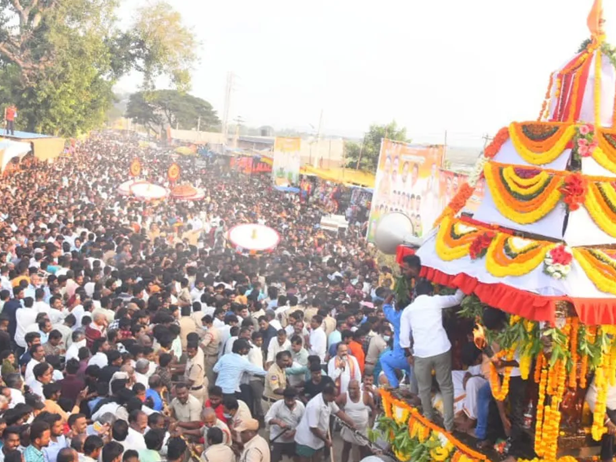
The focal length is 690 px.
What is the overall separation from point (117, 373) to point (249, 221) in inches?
594

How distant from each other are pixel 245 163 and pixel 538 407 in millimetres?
36343

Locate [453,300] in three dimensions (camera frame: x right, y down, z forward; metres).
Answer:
(1.32, 0.64, 6.19)

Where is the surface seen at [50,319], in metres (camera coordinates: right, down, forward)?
(-3.48, 1.21, 9.48)

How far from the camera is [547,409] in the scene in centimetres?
534

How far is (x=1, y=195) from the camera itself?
21.6m

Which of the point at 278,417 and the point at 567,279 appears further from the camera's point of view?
the point at 278,417

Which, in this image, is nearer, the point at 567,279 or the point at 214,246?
the point at 567,279

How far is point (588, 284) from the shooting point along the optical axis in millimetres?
5191

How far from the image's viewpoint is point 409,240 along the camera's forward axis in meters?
7.63

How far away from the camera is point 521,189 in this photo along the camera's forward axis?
19.6ft

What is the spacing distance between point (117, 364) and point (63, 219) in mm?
12289

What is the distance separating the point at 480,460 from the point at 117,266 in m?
10.3

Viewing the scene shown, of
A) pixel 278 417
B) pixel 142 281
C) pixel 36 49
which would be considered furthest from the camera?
pixel 36 49

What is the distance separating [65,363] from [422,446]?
4.43m

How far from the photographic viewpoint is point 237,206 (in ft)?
86.3

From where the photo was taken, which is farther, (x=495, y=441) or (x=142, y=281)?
(x=142, y=281)

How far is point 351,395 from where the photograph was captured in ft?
26.1

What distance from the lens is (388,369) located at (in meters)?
8.30

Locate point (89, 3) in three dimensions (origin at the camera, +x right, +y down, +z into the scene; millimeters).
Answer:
(-10620, -11047, 34136)

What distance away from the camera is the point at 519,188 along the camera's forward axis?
5989mm

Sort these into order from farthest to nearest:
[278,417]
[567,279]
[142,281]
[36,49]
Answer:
1. [36,49]
2. [142,281]
3. [278,417]
4. [567,279]

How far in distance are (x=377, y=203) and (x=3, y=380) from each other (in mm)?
15151
